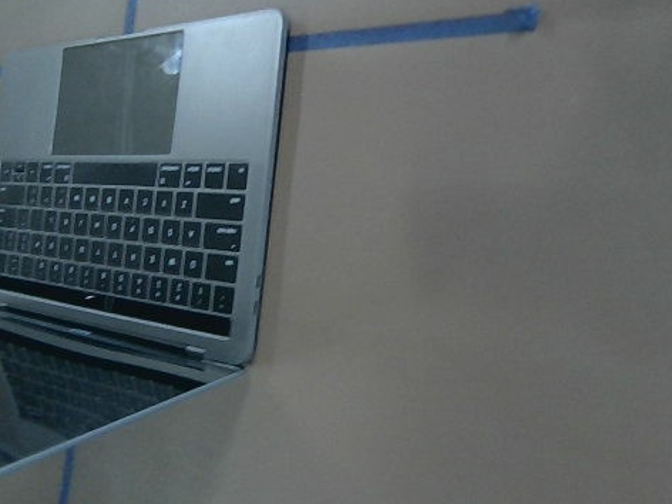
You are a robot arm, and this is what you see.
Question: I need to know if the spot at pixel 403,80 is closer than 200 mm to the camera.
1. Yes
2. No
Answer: 2. No

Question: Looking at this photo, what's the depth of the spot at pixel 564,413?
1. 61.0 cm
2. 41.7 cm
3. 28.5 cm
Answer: 3. 28.5 cm

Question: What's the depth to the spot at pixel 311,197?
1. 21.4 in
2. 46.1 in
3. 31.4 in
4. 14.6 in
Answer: 4. 14.6 in

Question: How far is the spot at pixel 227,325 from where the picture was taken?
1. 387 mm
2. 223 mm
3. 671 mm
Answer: 1. 387 mm

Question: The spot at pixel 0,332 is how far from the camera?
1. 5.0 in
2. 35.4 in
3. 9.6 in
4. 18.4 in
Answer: 4. 18.4 in

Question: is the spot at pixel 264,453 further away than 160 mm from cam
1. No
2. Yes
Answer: 2. Yes

